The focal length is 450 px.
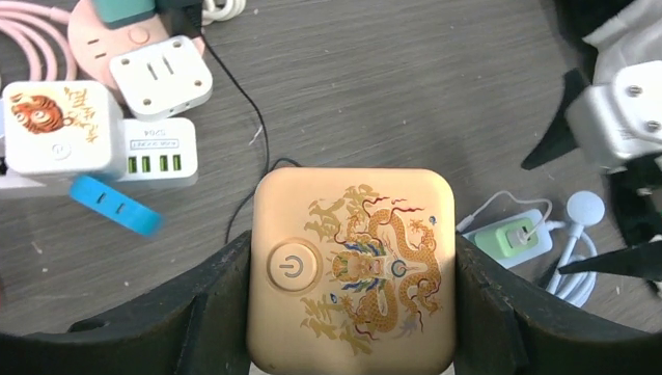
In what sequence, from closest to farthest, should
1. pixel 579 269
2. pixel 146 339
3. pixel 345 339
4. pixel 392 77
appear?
pixel 146 339 → pixel 345 339 → pixel 579 269 → pixel 392 77

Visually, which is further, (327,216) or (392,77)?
(392,77)

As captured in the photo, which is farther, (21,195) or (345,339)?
(21,195)

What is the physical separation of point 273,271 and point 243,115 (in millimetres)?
307

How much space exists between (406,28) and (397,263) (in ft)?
1.349

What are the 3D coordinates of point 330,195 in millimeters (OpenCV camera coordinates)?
(0, 2, 120)

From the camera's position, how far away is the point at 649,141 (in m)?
0.200

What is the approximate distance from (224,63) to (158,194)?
0.132 meters

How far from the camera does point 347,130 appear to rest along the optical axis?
429mm

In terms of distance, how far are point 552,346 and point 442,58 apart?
454mm

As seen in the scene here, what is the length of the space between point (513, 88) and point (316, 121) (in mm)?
238

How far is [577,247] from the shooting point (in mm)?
469

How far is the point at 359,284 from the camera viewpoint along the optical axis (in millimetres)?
115

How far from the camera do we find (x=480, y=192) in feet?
1.491

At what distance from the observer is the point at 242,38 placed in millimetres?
421

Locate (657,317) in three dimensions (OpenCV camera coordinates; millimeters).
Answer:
(369, 147, 482)

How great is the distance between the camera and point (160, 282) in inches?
14.05

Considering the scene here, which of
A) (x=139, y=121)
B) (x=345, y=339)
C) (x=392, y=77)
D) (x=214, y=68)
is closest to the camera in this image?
(x=345, y=339)

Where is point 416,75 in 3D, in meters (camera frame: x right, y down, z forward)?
(0.090, -0.117, 0.465)

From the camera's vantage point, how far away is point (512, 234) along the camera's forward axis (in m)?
0.363

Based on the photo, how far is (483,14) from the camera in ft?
1.671

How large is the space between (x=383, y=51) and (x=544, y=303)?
41.1cm

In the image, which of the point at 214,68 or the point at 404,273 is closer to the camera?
the point at 404,273
